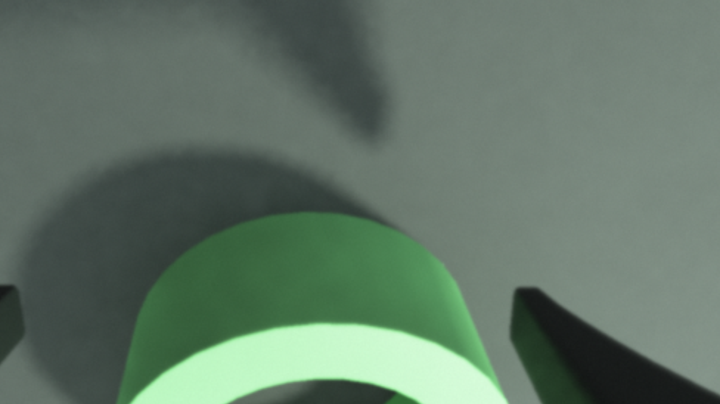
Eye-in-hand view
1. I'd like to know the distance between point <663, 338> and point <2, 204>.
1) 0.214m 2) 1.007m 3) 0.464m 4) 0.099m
1) 0.214m
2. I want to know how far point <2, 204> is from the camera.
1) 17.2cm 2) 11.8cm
1) 17.2cm
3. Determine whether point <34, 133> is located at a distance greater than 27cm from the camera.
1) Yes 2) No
2) No
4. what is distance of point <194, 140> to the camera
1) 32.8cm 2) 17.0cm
2) 17.0cm
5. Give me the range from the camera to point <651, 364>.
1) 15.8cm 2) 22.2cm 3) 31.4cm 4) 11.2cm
4) 11.2cm
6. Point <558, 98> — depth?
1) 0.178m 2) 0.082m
1) 0.178m
